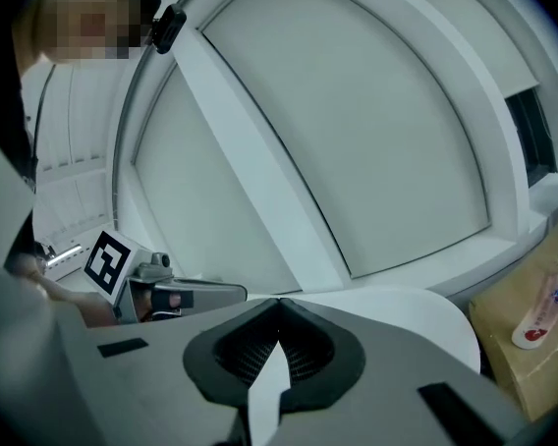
Q1. Hey, which is nearer the camera, the pale wall panels located at (357, 145) or pixel (186, 231)?
A1. The pale wall panels located at (357, 145).

Q2. Check the photo: how much farther is pixel (177, 202) than pixel (383, 211) in cm?
A2. Pixel (177, 202) is 66.0 cm farther back.

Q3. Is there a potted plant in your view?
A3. No, there is no potted plant in view.

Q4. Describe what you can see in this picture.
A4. A wide, tilted view past your dark gripper shows a white surface, pale blinds or panels set in white frames, a person at the left by a handheld device with a black-and-white marker, and a white tube-like item on a tan surface at the right.

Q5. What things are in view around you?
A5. In view are a dark gripper, a device with a square black-and-white marker, part of a person, pale panels in white frames, a white surface, and a white and red tube-like item on a tan surface.

